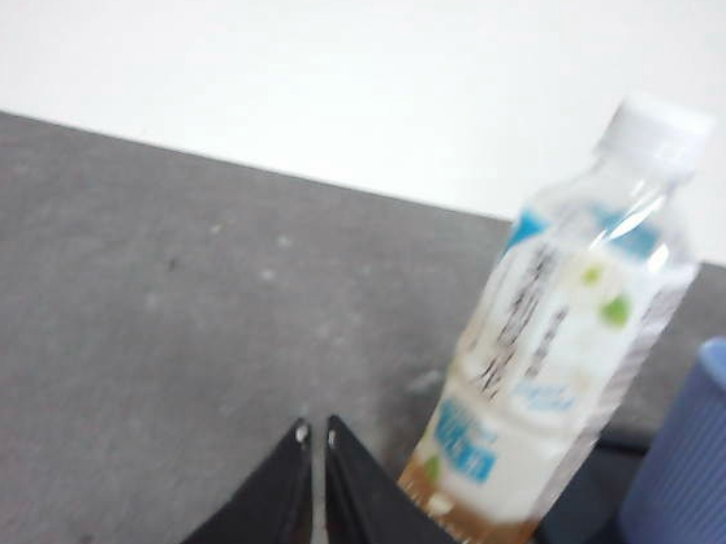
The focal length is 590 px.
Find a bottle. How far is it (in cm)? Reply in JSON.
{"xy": [591, 276], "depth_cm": 19.4}
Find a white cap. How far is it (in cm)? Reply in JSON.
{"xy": [661, 136], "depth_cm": 18.7}
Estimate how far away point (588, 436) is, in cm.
22.4
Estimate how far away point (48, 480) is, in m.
0.27
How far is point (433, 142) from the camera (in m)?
0.73
